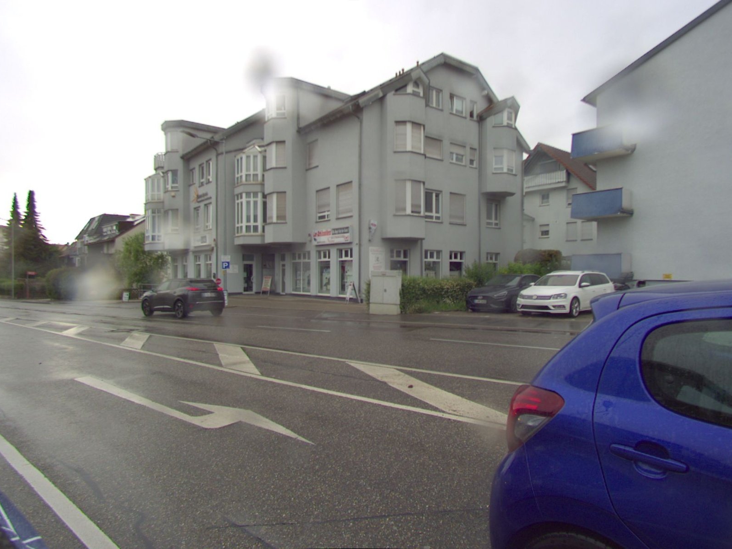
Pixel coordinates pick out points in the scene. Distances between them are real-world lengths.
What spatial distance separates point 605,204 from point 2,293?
6350 centimetres

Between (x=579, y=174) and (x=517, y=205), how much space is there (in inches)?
439

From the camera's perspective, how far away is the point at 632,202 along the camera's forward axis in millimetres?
19741

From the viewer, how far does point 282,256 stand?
29082 millimetres

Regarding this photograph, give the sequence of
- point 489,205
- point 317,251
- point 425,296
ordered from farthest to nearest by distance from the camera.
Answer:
point 489,205, point 317,251, point 425,296

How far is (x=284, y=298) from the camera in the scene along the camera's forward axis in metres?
26.8

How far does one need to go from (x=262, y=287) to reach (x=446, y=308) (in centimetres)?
1458

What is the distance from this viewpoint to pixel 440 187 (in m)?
25.3

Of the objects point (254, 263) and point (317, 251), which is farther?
point (254, 263)

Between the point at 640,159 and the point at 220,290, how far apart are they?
58.8 feet

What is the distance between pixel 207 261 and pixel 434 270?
1524 cm

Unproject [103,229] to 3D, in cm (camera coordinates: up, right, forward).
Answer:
(619, -3716, 6371)

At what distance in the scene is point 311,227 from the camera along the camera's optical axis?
25.6m

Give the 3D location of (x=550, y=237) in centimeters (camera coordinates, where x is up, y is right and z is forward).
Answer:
(311, 1584, 3963)

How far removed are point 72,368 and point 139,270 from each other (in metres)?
34.5

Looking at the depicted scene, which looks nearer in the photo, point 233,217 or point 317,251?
point 317,251

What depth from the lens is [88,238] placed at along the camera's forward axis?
70.4 meters

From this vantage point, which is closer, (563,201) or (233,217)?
(233,217)

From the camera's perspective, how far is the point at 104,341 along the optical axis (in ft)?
36.3

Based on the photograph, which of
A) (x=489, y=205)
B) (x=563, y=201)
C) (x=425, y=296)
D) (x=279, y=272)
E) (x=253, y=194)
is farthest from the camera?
(x=563, y=201)

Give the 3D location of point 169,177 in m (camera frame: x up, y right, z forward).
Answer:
(6.76, -14.12, 32.56)

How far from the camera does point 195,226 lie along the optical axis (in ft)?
105

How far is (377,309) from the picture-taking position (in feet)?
54.4
